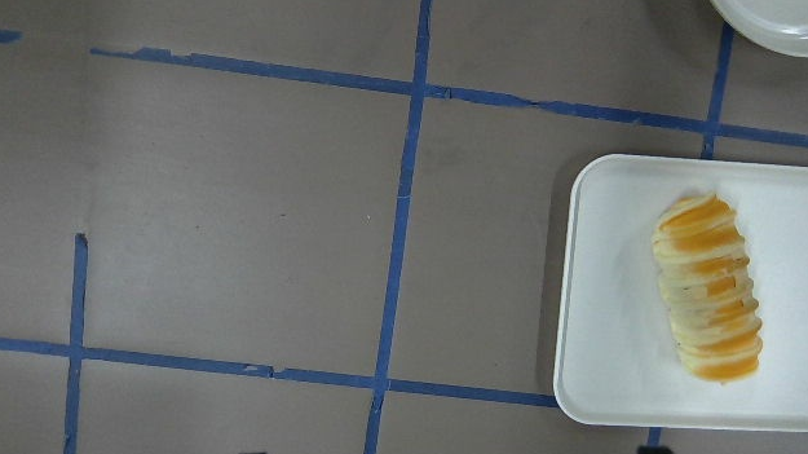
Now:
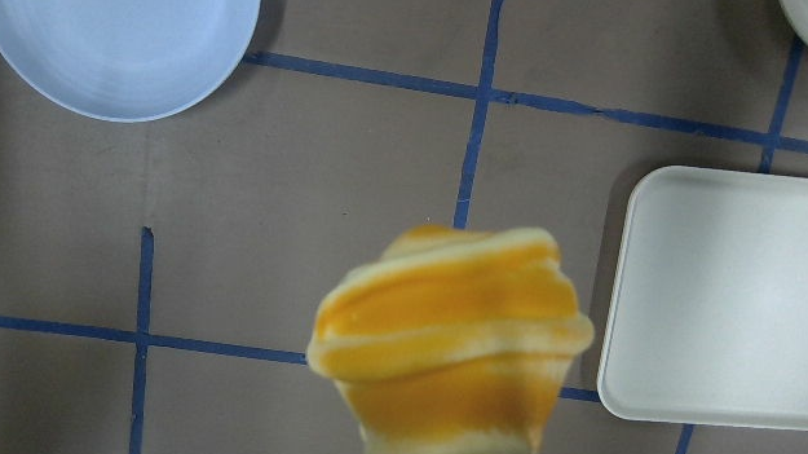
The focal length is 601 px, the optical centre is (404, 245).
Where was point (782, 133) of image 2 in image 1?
[722, 121]
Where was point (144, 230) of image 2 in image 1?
[77, 237]
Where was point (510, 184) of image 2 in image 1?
[450, 179]
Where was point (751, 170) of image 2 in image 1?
[694, 157]
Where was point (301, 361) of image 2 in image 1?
[242, 372]
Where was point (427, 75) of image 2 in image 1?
[361, 72]
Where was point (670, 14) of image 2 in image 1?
[598, 6]
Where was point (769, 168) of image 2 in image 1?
[712, 155]
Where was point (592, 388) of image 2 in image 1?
[549, 392]
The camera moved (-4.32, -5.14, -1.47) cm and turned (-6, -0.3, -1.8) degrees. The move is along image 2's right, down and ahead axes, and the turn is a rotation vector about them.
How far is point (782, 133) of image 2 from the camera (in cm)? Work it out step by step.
In image 1: (722, 121)
Lens distortion: small
Corrected for the turn = (722, 121) rotated by (6, 0.3, 1.8) degrees = (740, 64)
Parallax in y = 64 - 133 = -69 px
Pixels from centre = 64 - 245 = -181 px
Depth = (focal length * move down - pixels from centre * move ahead) / parallax = (601 * (-5.14) - (-181) * (-1.47)) / (-69) = (-3089.14 - 266.07) / (-69) = -3355.21 / (-69) = 48.6 cm
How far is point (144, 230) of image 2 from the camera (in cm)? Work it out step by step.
In image 1: (77, 237)
Lens distortion: small
Corrected for the turn = (77, 237) rotated by (6, 0.3, 1.8) degrees = (80, 164)
Parallax in y = 164 - 230 = -66 px
Pixels from centre = 164 - 245 = -81 px
Depth = (focal length * move down - pixels from centre * move ahead) / parallax = (601 * (-5.14) - (-81) * (-1.47)) / (-66) = (-3089.14 - 119.07) / (-66) = -3208.21 / (-66) = 48.6 cm
